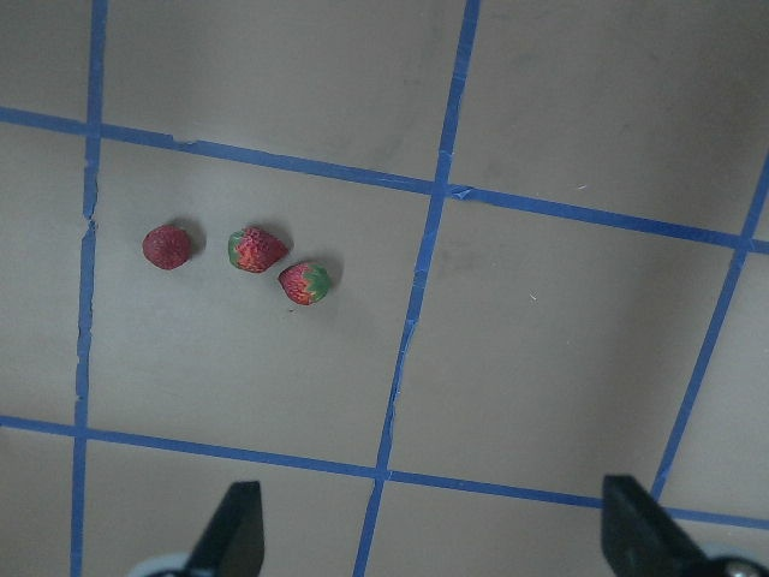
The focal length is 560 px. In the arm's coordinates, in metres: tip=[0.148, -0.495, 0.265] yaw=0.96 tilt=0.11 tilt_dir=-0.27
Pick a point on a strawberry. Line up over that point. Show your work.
Strawberry: at (255, 249)
Going straight down, the gripper lands at: (392, 294)
Gap right in the picture ≈ -0.094 m
Gap up in the picture ≈ 0.042 m
Picture right, in the arm's axes = (cos(yaw), sin(yaw)) = (cos(0.96), sin(0.96)) = (0.574, 0.819)
Picture up, in the arm's axes = (-sin(yaw), cos(yaw)) = (-0.819, 0.574)
Move = gap right · picture right + gap up · picture up = -0.094 · (0.574, 0.819) + 0.042 · (-0.819, 0.574) = (-0.088, -0.053) m
New position = tip + move = (0.148, -0.495) + (-0.088, -0.053) = (0.060, -0.548) m
Length of the move = √((-0.088)² + (-0.053)²) = 0.103 m
Lined up to begin with (within 0.02 m)? 0.103 ≥ 0.02, so no
